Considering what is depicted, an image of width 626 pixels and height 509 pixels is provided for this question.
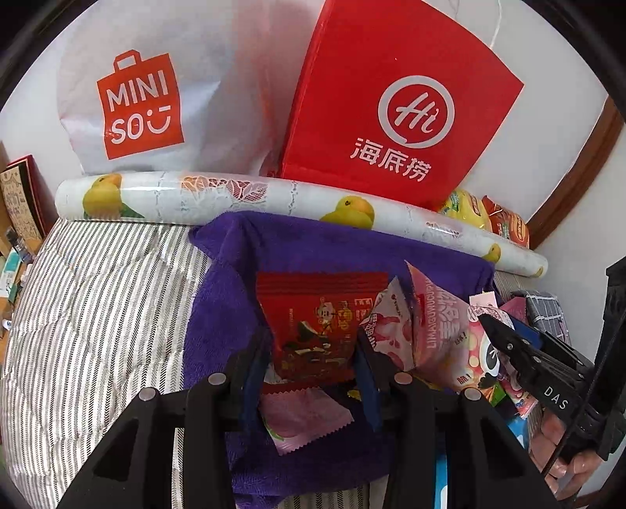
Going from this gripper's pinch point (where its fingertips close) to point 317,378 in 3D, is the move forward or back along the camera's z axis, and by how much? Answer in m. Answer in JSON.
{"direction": "back", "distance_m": 0.027}

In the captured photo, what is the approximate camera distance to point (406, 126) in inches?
7.70

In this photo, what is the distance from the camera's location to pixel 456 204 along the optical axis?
0.320m

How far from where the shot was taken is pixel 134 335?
14.7 cm

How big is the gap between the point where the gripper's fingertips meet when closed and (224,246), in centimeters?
9.0

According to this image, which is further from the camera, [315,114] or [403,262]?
[403,262]

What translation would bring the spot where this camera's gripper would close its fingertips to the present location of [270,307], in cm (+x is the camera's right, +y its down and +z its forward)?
(-1.4, -2.2, -4.3)

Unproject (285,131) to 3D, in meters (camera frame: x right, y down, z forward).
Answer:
(-0.028, -0.170, 0.256)

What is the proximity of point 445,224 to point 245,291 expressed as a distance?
234 mm

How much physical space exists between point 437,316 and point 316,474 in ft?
0.377

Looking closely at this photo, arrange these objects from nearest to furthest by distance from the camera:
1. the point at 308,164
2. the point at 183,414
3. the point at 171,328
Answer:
1. the point at 183,414
2. the point at 171,328
3. the point at 308,164

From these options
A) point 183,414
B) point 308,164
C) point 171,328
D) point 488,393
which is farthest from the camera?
point 308,164

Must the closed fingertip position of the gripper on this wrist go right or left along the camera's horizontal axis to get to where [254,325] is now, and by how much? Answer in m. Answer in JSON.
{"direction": "left", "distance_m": 0.034}

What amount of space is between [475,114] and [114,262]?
0.396m

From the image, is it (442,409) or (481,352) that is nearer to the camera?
(442,409)

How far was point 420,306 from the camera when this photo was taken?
124mm

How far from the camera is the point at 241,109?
175mm

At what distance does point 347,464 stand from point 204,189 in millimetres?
231

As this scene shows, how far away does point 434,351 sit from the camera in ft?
0.370

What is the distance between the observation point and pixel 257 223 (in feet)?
0.660

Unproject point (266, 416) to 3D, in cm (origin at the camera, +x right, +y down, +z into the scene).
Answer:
(-2.5, 8.8, 12.6)

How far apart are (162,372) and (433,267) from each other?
29.1 centimetres

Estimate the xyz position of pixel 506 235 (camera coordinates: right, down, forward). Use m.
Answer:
(0.418, -0.077, 0.378)

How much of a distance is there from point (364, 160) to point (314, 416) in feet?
0.788

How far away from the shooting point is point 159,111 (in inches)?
5.51

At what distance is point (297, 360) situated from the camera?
3.81 inches

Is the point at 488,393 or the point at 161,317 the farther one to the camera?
the point at 161,317
